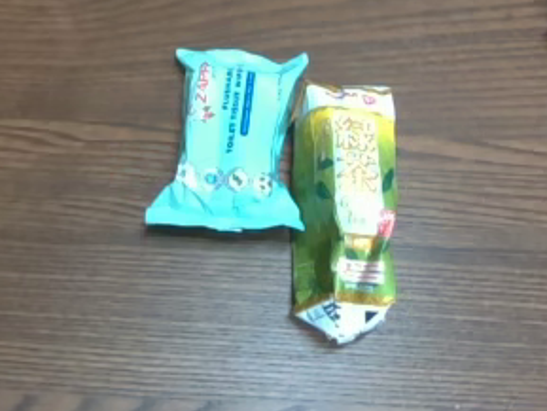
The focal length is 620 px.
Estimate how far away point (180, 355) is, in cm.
33.1
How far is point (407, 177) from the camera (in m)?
0.379
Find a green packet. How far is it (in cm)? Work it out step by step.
Pixel: (347, 192)
Opposite edges: (344, 88), (344, 341)
Size in the image = 341 - 88 = 253 px
Actual size ~ 14.0 cm
Distance from the camera = focal length * actual size / size in the image = 620 * 14.0 / 253 = 34.3 cm
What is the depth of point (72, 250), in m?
0.353
